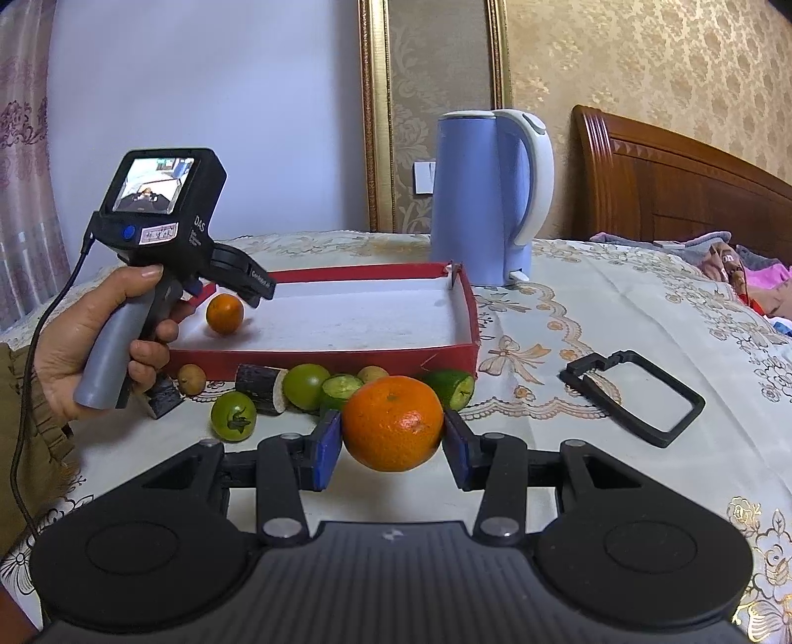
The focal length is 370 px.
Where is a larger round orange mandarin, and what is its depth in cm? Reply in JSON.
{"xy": [393, 423], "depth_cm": 12.7}
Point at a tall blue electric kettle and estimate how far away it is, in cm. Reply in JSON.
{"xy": [490, 198], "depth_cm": 43.3}
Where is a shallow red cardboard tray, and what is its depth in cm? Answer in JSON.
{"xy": [321, 354], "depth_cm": 27.9}
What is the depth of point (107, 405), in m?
0.177
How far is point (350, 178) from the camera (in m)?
1.031
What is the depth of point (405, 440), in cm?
12.5
